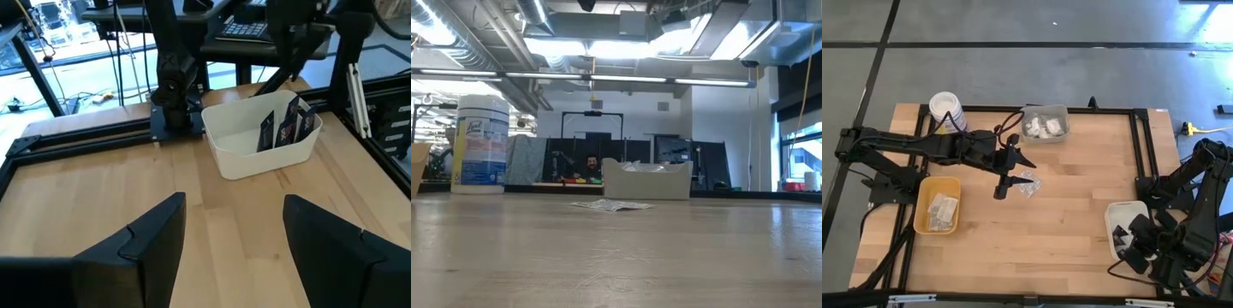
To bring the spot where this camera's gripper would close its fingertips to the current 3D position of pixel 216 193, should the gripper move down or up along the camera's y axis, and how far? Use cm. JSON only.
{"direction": "down", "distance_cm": 5.0}

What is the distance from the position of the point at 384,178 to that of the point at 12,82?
3.490 meters

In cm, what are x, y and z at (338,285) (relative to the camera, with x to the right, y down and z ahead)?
(3.3, 3.3, 6.8)

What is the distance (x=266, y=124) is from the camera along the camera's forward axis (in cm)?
47.3

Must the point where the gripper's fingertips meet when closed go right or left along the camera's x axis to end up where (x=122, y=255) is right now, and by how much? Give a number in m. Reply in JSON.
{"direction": "left", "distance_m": 0.029}

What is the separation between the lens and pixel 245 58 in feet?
2.571

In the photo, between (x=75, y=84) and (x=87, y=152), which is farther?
(x=75, y=84)

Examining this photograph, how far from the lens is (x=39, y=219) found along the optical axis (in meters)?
0.489

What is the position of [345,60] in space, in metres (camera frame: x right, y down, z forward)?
(0.281, -0.188, 0.550)

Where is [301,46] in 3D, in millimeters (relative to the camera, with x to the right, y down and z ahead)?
(143, -161, 414)

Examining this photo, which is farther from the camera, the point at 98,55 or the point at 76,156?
the point at 98,55

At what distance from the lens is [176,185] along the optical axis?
51.4cm

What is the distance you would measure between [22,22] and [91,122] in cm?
152.9

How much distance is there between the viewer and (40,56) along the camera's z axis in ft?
6.625

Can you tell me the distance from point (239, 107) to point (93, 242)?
0.363 metres

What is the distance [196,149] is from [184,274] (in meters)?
0.266

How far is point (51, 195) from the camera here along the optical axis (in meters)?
0.529

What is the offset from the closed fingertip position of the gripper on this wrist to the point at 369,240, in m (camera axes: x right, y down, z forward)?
(0.029, 0.001, -0.042)

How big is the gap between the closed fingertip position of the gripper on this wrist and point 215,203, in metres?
0.372

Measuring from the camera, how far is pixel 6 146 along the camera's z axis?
211.1 cm

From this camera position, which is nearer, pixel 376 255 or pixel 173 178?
pixel 376 255

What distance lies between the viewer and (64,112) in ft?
7.271

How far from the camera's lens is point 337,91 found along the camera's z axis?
60.3 centimetres

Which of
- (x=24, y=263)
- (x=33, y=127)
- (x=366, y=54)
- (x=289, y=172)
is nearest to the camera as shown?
(x=24, y=263)

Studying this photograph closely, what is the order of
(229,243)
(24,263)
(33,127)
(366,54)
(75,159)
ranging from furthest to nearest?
1. (366,54)
2. (33,127)
3. (75,159)
4. (229,243)
5. (24,263)

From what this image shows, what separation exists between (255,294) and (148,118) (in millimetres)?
446

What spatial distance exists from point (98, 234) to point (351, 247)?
0.456 metres
